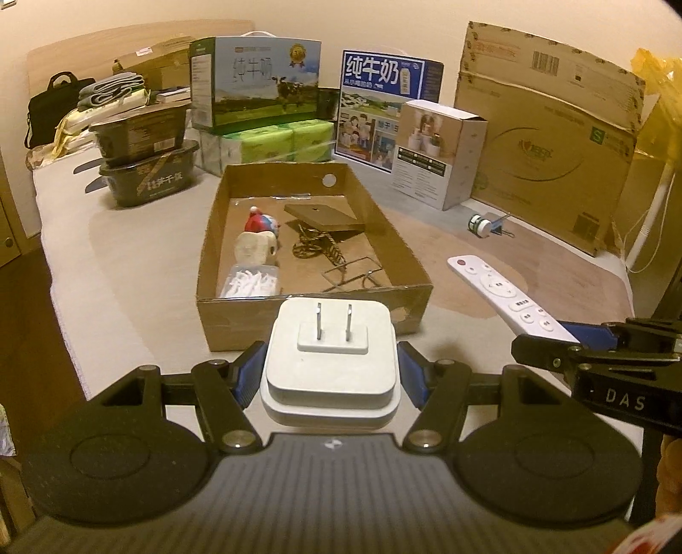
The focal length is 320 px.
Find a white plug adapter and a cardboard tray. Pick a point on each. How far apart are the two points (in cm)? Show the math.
White plug adapter: at (328, 354), depth ~ 12.6 cm
Cardboard tray: at (245, 323), depth ~ 25.9 cm
Difference across the image ~ 7.3 cm
Depth difference = 25.9 - 12.6 = 13.3 cm
Total distance = sqrt(difference across the image**2 + depth difference**2) = sqrt(7.3**2 + 13.3**2) = 15.2 cm
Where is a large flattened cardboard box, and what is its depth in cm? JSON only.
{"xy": [550, 128], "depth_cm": 45.5}
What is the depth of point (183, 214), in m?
0.48
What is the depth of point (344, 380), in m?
0.12
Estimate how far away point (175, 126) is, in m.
0.49
